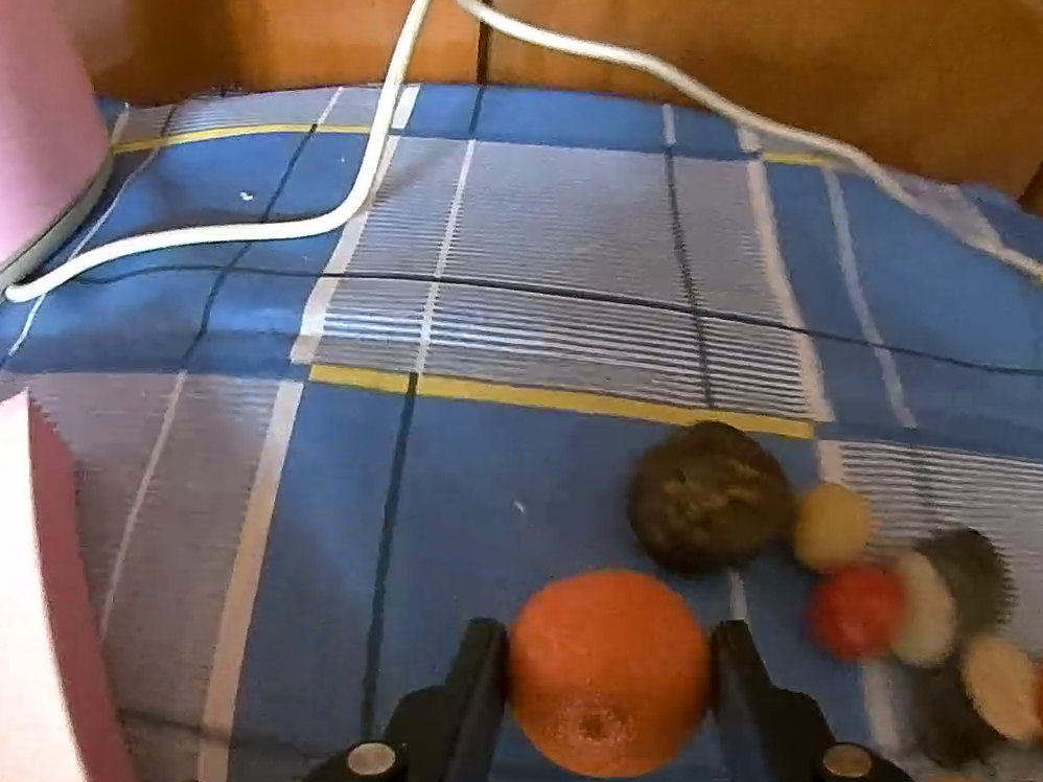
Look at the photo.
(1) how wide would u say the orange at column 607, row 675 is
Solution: approximately 33 millimetres
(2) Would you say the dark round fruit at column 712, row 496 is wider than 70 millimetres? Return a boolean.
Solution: false
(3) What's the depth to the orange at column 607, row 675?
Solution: approximately 95 millimetres
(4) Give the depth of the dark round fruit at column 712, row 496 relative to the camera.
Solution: approximately 161 millimetres
